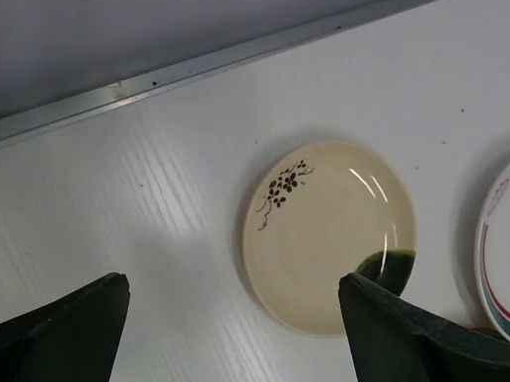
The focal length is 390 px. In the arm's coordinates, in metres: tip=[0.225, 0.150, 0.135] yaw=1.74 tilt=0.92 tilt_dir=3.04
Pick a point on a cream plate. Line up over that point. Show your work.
Cream plate: at (329, 215)
Going straight down, the gripper lands at: (179, 256)
Error right in the image ≈ 0.118 m
Error up in the image ≈ 0.030 m
Image right, in the arm's axes = (cos(yaw), sin(yaw)) = (cos(1.74), sin(1.74)) = (-0.168, 0.986)
Image up, in the arm's axes = (-sin(yaw), cos(yaw)) = (-0.986, -0.168)
Move = error right * image right + error up * image up = 0.118 * (-0.168, 0.986) + 0.030 * (-0.986, -0.168) = (-0.049, 0.111) m
New position = tip + move = (0.225, 0.150) + (-0.049, 0.111) = (0.176, 0.261) m
Distance to move = sqrt((-0.049)^2 + 0.111^2) = 0.121 m
Already lined up (within 0.02 m)? 0.121 >= 0.02, so no
